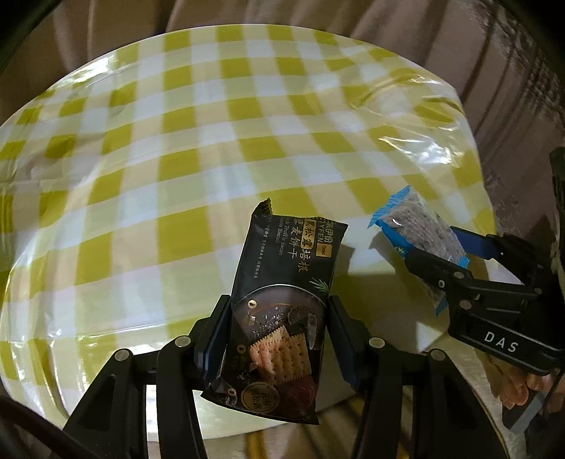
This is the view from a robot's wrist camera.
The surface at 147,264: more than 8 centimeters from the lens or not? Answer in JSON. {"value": true}
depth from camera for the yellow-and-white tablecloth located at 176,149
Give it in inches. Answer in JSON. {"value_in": 10.3}
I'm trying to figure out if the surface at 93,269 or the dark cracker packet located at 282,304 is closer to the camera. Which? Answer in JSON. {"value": "dark cracker packet located at 282,304"}
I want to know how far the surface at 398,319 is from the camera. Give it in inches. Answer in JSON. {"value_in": 6.9}
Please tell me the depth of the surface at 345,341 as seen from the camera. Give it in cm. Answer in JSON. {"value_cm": 7.8}
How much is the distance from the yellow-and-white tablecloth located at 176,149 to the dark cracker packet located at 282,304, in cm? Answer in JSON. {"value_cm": 26.9}
